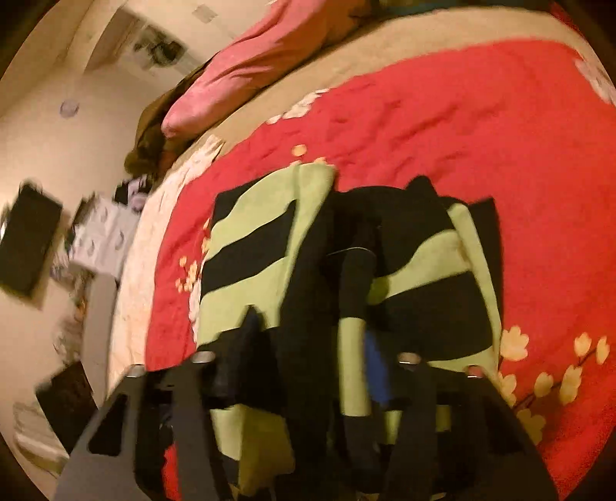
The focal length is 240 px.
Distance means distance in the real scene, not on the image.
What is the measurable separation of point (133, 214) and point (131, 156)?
0.864 meters

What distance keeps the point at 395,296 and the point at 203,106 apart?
0.805 meters

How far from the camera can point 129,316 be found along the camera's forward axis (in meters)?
0.528

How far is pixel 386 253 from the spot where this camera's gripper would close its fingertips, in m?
0.058

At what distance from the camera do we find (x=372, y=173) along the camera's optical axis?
0.674 ft

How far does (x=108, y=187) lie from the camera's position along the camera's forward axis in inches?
59.24

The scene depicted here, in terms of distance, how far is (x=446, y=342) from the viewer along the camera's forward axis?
97 mm

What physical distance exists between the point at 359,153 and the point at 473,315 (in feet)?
0.610

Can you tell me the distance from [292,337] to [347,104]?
11.15 inches

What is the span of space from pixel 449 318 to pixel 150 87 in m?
3.723

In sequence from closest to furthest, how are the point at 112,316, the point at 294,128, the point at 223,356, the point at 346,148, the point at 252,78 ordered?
the point at 223,356, the point at 346,148, the point at 294,128, the point at 252,78, the point at 112,316

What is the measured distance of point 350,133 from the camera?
0.238 meters

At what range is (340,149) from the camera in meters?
0.239

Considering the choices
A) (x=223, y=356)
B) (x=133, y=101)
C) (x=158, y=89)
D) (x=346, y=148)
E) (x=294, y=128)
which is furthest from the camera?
(x=158, y=89)

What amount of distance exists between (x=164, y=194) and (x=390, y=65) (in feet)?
2.596

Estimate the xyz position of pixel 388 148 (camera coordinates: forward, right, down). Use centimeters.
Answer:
(20.3, 7.9, -10.1)

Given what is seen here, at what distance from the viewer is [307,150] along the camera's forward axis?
10.72 inches

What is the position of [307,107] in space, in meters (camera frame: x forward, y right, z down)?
(0.311, 0.001, -0.221)

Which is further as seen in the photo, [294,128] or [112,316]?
[112,316]

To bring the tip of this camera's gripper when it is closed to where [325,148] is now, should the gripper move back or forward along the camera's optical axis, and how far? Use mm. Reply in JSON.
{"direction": "forward", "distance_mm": 125}

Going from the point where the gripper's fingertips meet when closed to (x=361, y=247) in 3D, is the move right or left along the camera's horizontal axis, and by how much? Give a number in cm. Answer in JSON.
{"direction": "right", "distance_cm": 2.9}

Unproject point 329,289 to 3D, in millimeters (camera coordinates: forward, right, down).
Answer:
(116, 12, 18)

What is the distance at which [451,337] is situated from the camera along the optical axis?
0.096 metres

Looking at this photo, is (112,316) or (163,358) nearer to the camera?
(163,358)

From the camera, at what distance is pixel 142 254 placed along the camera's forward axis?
0.629 metres

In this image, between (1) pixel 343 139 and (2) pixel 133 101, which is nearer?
(1) pixel 343 139

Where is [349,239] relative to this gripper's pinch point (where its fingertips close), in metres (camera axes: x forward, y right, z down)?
(0.001, 0.023, -0.044)
